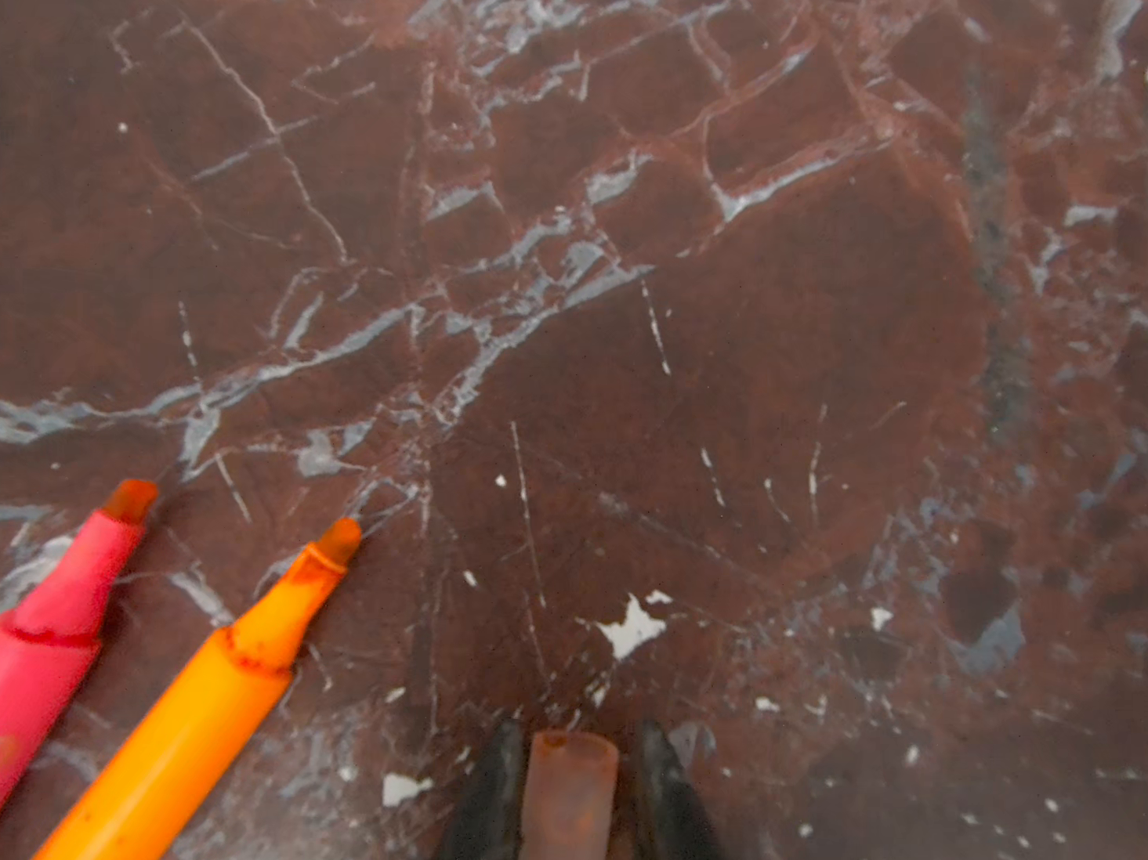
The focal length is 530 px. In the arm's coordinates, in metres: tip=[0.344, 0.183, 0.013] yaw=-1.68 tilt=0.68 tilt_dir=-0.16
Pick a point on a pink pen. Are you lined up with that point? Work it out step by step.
Pink pen: pixel (2, 700)
Spot straight below the gripper: (565, 737)
Offset right in the picture ≈ -0.089 m
Offset up in the picture ≈ 0.010 m
Picture right, in the arm's axes = (cos(yaw), sin(yaw)) = (cos(-1.68), sin(-1.68)) = (-0.109, -0.994)
Picture up, in the arm's axes = (-sin(yaw), cos(yaw)) = (0.994, -0.109)
Move = offset right * picture right + offset up * picture up = -0.089 * (-0.109, -0.994) + 0.010 * (0.994, -0.109) = (0.020, 0.087) m
Target = tip + move = (0.344, 0.183) + (0.020, 0.087) = (0.364, 0.270) m
Length of the move = sqrt(0.020^2 + 0.087^2) = 0.089 m
Lined up (within 0.02 m)? 0.089 >= 0.02, so no
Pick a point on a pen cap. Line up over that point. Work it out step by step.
Pen cap: pixel (566, 822)
Spot straight below the gripper: (565, 737)
Offset right in the picture ≈ 0.000 m
Offset up in the picture ≈ -0.012 m
Picture right, in the arm's axes = (cos(yaw), sin(yaw)) = (cos(-1.68), sin(-1.68)) = (-0.109, -0.994)
Picture up, in the arm's axes = (-sin(yaw), cos(yaw)) = (0.994, -0.109)
Move = offset right * picture right + offset up * picture up = 0.000 * (-0.109, -0.994) + (-0.012) * (0.994, -0.109) = (-0.012, 0.001) m
Target = tip + move = (0.344, 0.183) + (-0.012, 0.001) = (0.332, 0.184) m
Length of the move = sqrt((-0.012)^2 + 0.001^2) = 0.012 m
Lined up before the move (within 0.02 m)? 0.012 < 0.02, so yes
